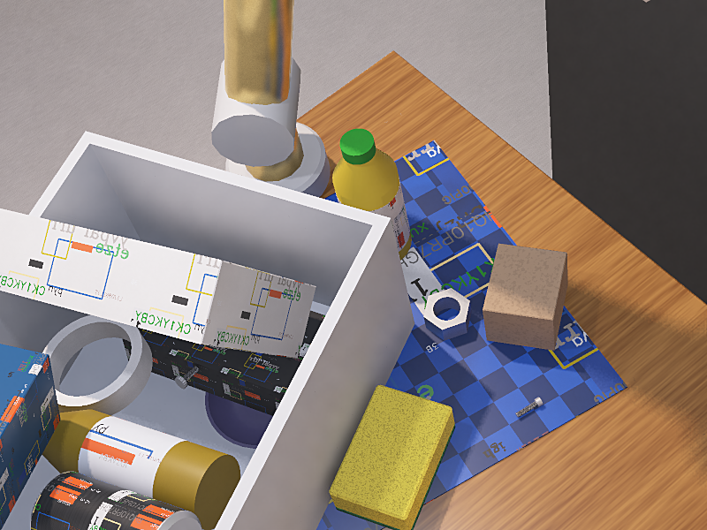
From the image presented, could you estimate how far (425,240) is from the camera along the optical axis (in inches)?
47.45

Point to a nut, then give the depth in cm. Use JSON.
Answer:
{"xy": [444, 303], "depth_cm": 115.2}

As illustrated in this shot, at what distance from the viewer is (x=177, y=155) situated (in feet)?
7.151

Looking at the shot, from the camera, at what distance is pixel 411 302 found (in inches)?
46.06

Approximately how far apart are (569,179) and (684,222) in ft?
0.754

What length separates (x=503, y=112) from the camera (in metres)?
2.118

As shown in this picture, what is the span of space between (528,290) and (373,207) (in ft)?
0.507

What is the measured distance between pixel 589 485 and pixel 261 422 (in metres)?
0.291

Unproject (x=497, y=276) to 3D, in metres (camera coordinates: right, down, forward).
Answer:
(0.126, 0.011, 1.106)

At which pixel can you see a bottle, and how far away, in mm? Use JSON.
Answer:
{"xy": [371, 183], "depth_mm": 1099}

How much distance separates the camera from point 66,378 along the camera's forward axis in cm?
118.0

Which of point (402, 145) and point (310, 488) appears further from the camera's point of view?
point (402, 145)

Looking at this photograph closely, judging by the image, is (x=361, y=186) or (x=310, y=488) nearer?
(x=310, y=488)

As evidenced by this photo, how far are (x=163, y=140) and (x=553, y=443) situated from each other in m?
1.294

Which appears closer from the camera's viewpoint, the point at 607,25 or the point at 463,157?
the point at 463,157

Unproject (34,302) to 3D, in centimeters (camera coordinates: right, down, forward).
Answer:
(-28.0, 3.3, 110.3)

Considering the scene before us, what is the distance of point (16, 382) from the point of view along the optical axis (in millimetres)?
945

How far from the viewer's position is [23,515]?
3.638 ft

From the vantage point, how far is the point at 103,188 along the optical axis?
3.783 feet
